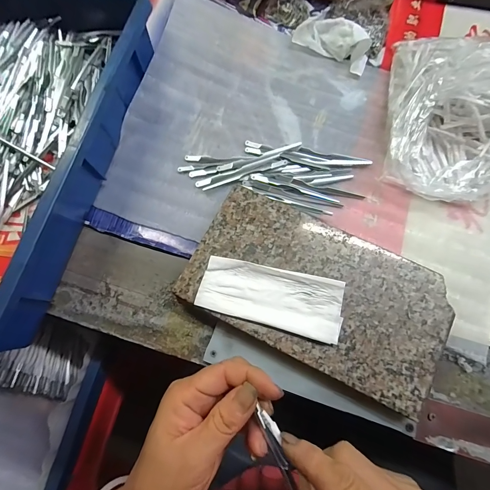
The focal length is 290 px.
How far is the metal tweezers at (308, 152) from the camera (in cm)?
35.0
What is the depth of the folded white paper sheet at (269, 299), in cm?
27.6
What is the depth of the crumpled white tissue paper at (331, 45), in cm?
37.0
